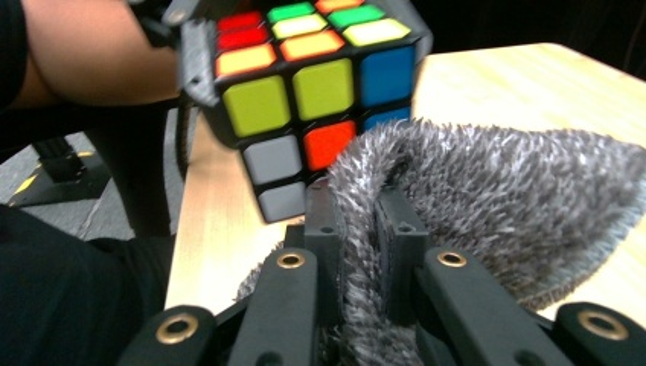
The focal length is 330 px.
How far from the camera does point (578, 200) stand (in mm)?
87

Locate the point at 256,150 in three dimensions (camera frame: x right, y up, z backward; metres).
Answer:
(-0.020, 0.010, -0.101)

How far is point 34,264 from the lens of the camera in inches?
8.18

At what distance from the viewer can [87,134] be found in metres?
0.402

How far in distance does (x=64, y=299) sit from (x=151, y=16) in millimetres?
189

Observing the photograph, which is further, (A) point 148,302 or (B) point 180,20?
(A) point 148,302

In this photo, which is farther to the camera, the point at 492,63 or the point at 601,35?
the point at 601,35

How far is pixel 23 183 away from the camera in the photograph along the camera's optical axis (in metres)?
1.207

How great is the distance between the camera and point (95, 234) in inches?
40.88

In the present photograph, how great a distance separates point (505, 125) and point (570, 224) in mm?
330

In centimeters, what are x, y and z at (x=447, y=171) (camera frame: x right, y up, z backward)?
(3.4, 0.3, -9.1)

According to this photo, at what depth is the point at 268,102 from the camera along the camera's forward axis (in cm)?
9.2

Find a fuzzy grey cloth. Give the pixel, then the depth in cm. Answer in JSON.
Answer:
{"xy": [489, 206], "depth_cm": 8.7}

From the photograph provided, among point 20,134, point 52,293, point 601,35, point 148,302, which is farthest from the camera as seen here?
point 601,35

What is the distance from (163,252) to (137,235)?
0.239m

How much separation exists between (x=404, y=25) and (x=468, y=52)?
52.0 cm

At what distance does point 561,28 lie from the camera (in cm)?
94.6

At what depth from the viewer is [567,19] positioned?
93.2 centimetres
